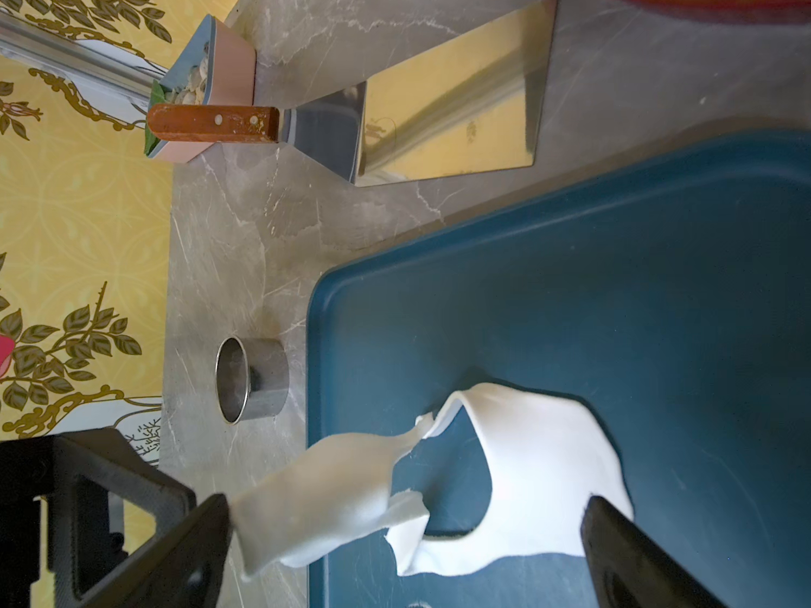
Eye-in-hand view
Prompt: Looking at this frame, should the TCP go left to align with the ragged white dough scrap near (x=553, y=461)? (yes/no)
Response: No

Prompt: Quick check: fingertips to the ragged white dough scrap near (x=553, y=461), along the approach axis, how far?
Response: 3.9 cm

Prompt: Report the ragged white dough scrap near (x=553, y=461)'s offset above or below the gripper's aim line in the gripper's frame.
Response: 2.4 cm down

